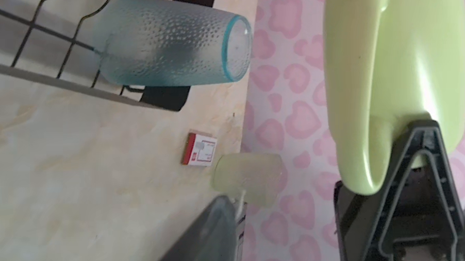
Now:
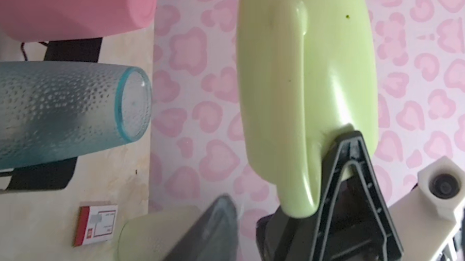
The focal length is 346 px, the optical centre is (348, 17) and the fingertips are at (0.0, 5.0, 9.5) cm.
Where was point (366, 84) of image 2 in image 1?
[453, 73]
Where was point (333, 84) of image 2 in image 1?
[418, 67]
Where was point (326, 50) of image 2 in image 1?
[409, 31]
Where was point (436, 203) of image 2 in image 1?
out of view
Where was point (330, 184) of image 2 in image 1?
[399, 168]
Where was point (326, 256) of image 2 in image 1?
[388, 237]
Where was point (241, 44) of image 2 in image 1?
[326, 14]
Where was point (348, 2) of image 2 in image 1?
out of view
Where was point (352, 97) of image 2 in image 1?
[436, 83]
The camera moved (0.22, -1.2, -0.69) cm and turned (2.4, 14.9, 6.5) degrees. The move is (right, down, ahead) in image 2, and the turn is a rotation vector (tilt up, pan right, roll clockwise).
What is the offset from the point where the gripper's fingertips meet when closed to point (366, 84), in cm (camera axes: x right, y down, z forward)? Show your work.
In image 1: (453, 73)
Lens distortion: small, but non-square pixels can throw off triangulation
Depth: about 18.4 cm
Right of the camera: about 0.9 cm
Down from the camera: about 3.3 cm
Offset = (right, down, depth) - fingertips = (0.9, 3.3, 18.4) - (0.0, 5.0, 9.5) = (0.9, -1.7, 8.9) cm
Is that point where the fingertips would close? no
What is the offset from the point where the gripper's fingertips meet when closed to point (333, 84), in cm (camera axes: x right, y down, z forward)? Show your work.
In image 1: (418, 67)
Lens distortion: small, but non-square pixels can throw off triangulation
Depth: about 16.8 cm
Right of the camera: about -0.7 cm
Down from the camera: about 3.0 cm
Offset = (right, down, depth) - fingertips = (-0.7, 3.0, 16.8) - (0.0, 5.0, 9.5) = (-0.7, -2.0, 7.3) cm
Is that point where the fingertips would close? no
